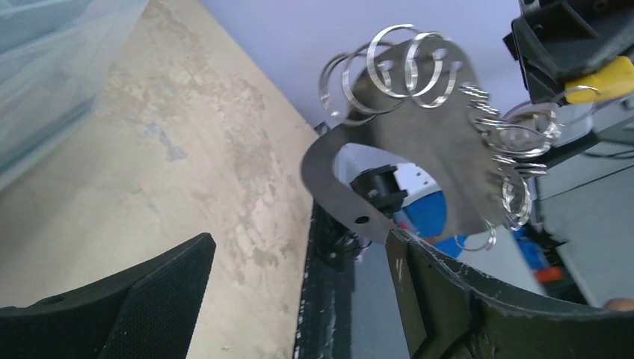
How far ahead of the fingertips, in the direction they point, is the yellow tag at (611, 80), in metres? No need to be exact.
Answer: 0.04
right of the claw: the yellow tag at (611, 80)? True or false?
Answer: True.
